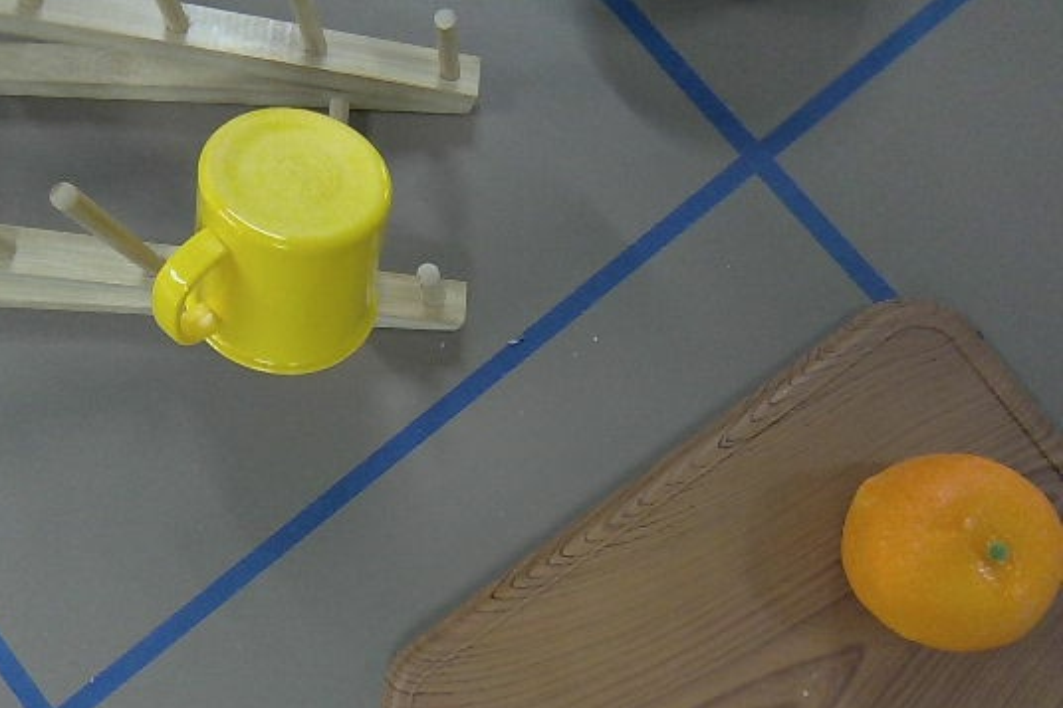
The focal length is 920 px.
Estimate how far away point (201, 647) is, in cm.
40.1
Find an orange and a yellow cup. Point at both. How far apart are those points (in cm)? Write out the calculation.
Orange: pixel (950, 536), depth ≈ 32.2 cm
Yellow cup: pixel (272, 282), depth ≈ 31.1 cm
Offset across the image ≈ 25.1 cm
Depth offset = 32.2 - 31.1 = 1.1 cm
Distance = √(offset across the image² + depth offset²) = √(25.1² + 1.1²) = 25.1 cm
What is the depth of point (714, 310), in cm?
40.3
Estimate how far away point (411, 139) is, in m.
0.417
